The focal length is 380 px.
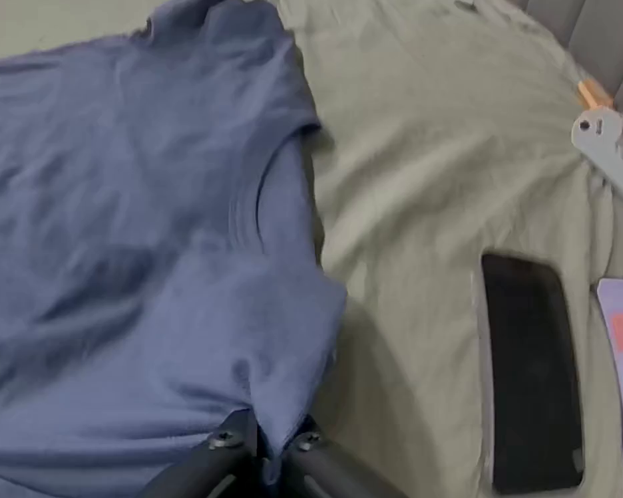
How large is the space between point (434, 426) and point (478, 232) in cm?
14.0

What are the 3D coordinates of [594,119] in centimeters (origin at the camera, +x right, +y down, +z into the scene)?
(33.3, -14.9, 34.8)

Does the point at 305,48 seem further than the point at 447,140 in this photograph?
Yes

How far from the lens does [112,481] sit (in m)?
0.13

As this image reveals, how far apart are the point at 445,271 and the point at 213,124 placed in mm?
214

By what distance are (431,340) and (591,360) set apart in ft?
0.41

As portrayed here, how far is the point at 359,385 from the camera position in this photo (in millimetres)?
194

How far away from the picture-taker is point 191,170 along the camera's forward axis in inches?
10.44

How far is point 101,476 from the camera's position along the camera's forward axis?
5.28 inches

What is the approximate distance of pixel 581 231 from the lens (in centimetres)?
27.3

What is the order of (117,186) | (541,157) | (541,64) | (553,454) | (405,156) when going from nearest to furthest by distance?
(553,454) < (117,186) < (405,156) < (541,157) < (541,64)

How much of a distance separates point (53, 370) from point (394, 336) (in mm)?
197

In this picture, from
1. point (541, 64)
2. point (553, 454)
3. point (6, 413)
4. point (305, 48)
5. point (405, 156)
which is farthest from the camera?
point (541, 64)

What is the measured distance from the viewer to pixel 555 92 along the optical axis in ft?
1.31

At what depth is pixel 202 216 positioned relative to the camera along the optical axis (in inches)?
9.57

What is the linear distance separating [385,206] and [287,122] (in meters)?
0.10

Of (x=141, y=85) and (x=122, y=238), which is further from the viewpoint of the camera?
(x=141, y=85)

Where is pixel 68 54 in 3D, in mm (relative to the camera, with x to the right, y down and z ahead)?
(-293, -243, 360)

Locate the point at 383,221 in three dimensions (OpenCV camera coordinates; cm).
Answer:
(4.9, -1.8, 25.4)

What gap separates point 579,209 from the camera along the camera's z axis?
28.7cm

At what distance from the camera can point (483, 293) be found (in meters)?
0.23

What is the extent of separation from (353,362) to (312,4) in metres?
0.47

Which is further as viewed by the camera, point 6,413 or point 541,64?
point 541,64
